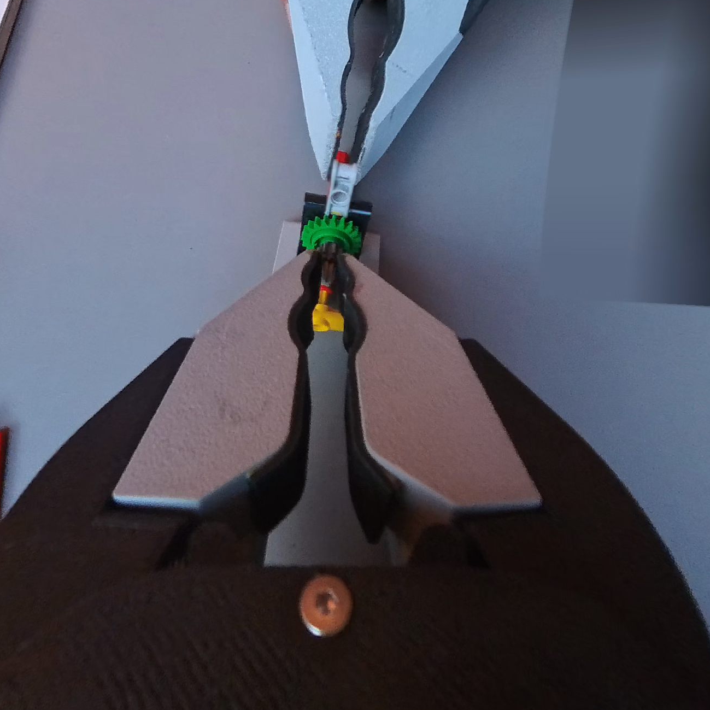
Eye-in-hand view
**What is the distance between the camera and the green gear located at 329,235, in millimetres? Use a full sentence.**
The estimated depth of the green gear located at 329,235 from the camera is 146 millimetres.

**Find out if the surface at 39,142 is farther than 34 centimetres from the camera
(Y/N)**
N.

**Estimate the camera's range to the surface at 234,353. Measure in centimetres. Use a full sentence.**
In camera coordinates, the surface at 234,353 has a depth of 9.1 centimetres.

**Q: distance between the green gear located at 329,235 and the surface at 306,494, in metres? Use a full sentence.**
The real-world distance between the green gear located at 329,235 and the surface at 306,494 is approximately 0.089 metres.

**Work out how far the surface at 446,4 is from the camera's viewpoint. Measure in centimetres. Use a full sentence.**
From the viewpoint of this photo, the surface at 446,4 is 13.8 centimetres away.

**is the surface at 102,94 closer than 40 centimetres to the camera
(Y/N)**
Y.

